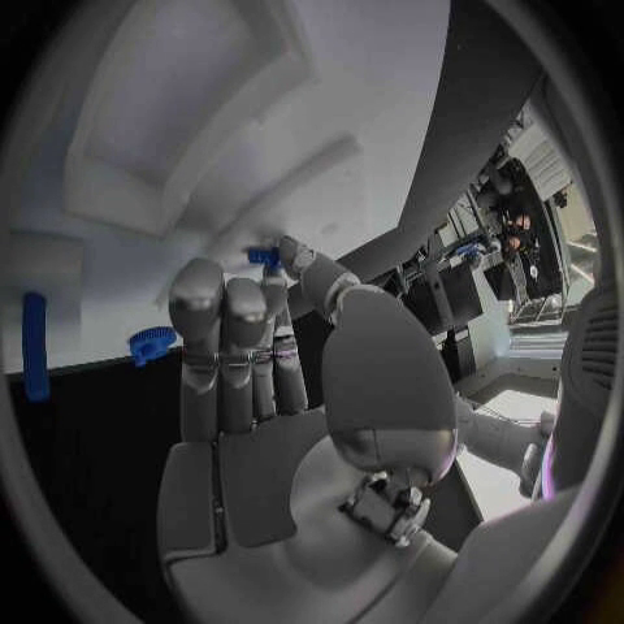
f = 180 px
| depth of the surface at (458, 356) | 228 centimeters. |
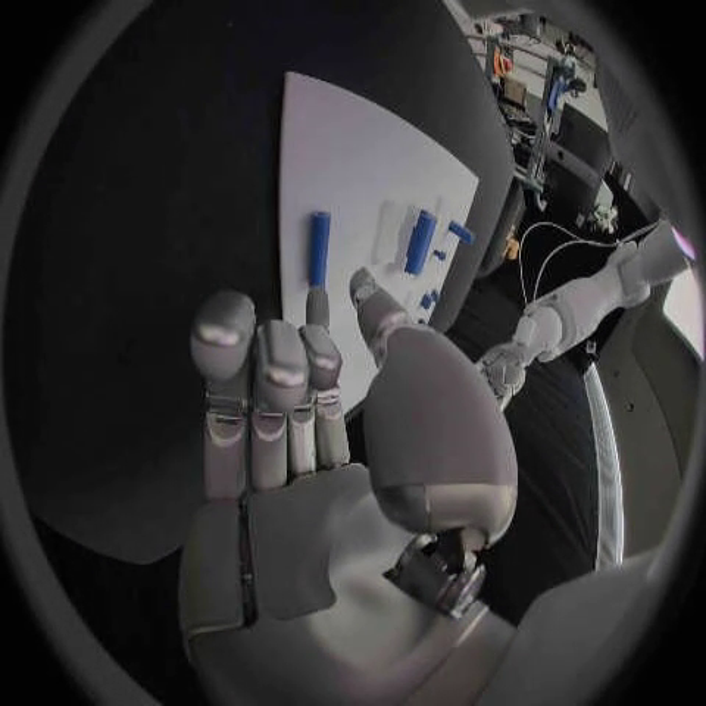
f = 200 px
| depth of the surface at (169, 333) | 10 centimeters. |
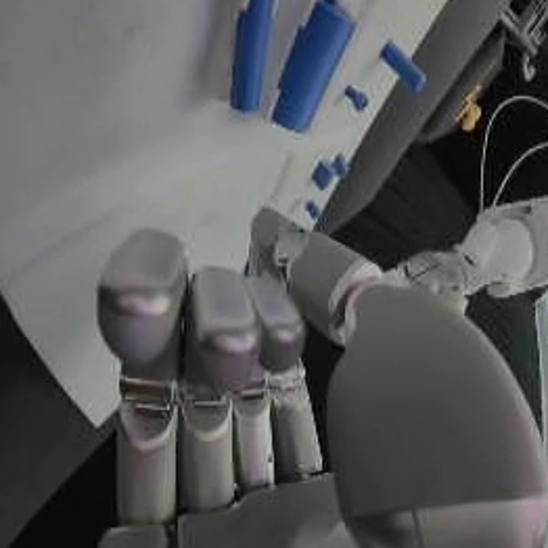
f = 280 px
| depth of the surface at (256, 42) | 11 centimeters. |
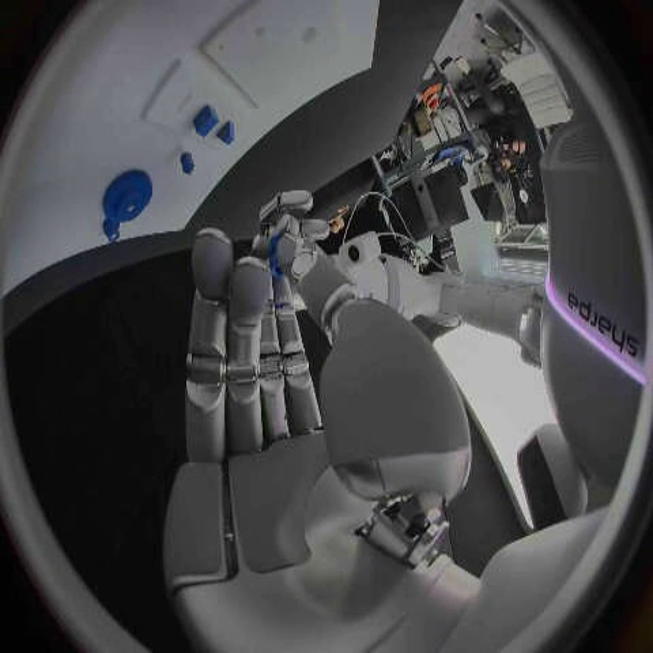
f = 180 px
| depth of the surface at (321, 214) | 134 centimeters. |
